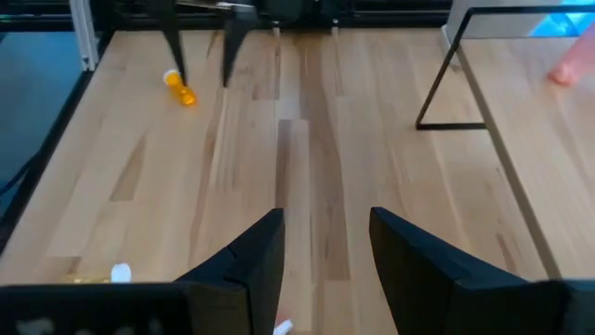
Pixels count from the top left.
Question: Approaching the pink bottle seen at (575, 65): gripper up or down in frame?
[A] down
[B] up
Answer: [B] up

Question: Tell me whether the pink bottle seen at (575, 65) has to head closer to the camera or farther from the camera to reach the yellow bottle seen at (182, 92).
[A] farther
[B] closer
Answer: [A] farther

Question: Would moving right or moving left take the gripper away from the yellow bottle seen at (182, 92)?
[A] left
[B] right
Answer: [B] right

Question: quick one: does the yellow bottle seen at (182, 92) move right or left to get to the pink bottle seen at (575, 65)?
[A] right
[B] left
Answer: [A] right

